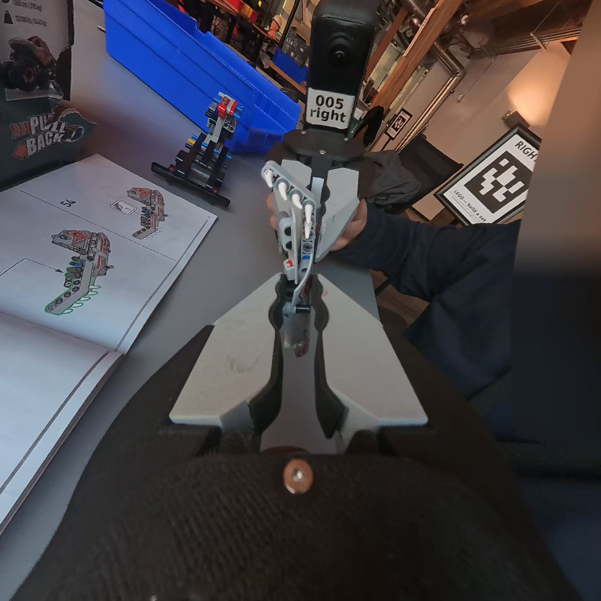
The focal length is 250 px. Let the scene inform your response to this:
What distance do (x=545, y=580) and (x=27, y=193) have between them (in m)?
0.310

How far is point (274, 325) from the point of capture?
0.097 metres

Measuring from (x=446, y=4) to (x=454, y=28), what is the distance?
285.1 centimetres

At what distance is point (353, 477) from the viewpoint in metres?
0.050

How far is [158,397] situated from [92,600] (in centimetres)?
3.8

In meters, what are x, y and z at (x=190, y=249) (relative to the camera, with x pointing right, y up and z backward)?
(-0.106, 0.049, -0.242)

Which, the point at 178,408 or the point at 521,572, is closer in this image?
the point at 521,572

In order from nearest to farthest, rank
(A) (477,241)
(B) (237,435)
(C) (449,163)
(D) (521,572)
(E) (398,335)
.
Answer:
(D) (521,572)
(B) (237,435)
(E) (398,335)
(A) (477,241)
(C) (449,163)

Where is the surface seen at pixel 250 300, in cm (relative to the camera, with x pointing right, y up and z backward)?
(-2.1, 0.0, -10.8)

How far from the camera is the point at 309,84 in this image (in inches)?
8.08

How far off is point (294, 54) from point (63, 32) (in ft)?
9.184

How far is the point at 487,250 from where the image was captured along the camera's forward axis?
34.6 cm

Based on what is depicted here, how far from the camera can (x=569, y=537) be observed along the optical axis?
199mm

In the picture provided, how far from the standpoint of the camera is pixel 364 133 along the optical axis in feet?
9.118

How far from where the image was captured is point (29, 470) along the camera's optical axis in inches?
3.93

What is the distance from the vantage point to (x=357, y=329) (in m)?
0.093

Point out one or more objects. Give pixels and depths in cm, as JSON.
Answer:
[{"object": "grey toothed assembly", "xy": [307, 247], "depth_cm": 13.3}]

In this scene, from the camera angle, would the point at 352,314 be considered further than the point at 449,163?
No
